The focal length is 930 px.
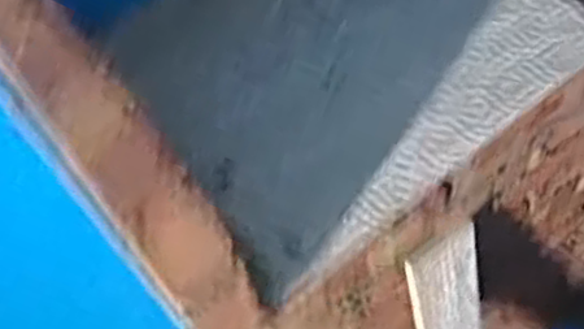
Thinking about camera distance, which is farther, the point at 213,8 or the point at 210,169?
the point at 213,8

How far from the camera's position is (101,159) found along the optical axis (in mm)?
485

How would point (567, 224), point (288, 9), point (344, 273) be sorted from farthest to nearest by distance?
point (567, 224)
point (288, 9)
point (344, 273)

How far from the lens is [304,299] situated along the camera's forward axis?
27.15 inches

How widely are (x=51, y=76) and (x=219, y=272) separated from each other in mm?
145

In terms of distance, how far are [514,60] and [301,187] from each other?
0.674 feet

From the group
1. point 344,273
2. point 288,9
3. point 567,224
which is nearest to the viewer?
point 344,273

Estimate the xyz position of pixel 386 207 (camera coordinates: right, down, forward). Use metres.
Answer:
(0.072, 0.033, 0.703)

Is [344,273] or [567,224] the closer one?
[344,273]

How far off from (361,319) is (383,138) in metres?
0.162

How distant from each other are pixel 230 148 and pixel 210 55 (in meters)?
0.093

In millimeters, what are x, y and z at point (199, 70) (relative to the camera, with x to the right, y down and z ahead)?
(-75, -77, 776)

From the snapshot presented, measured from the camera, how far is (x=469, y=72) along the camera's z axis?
2.455ft

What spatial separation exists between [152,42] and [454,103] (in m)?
0.253

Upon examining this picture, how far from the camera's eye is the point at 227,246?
533 mm

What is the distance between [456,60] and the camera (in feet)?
2.492

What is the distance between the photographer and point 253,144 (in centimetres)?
74.5

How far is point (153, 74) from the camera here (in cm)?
76.3

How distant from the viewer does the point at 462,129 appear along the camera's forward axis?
2.389 ft

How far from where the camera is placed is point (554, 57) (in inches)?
29.64

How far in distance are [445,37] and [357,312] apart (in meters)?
0.244

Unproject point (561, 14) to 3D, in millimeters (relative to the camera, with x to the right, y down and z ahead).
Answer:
(227, -126, 767)

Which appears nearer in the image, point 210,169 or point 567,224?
point 210,169
